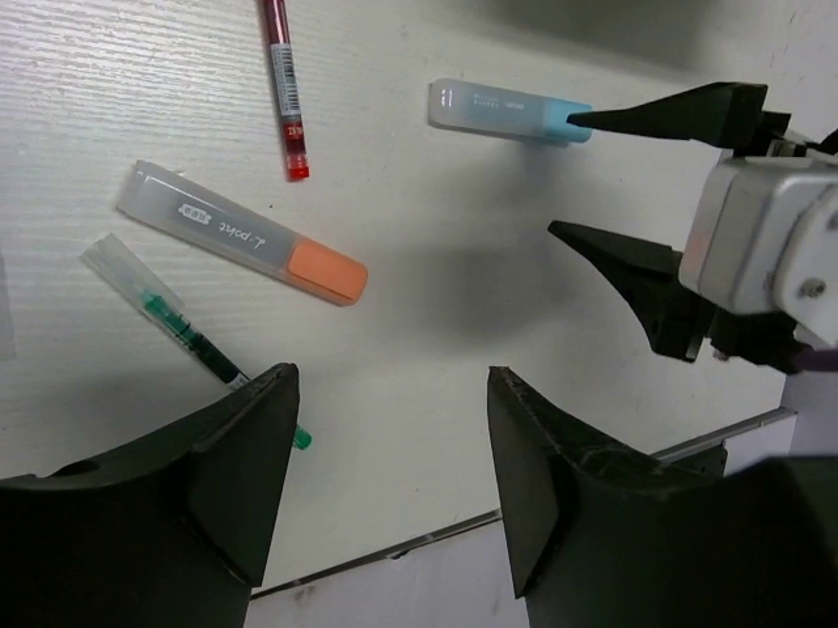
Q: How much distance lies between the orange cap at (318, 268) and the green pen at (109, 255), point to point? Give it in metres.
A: 0.089 metres.
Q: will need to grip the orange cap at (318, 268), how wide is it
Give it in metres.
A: 0.023 metres.
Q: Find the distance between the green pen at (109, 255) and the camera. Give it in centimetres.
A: 20.9 centimetres.
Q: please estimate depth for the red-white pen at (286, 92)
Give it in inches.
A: 9.0 inches.
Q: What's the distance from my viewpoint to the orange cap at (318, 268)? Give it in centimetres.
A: 25.1 centimetres.
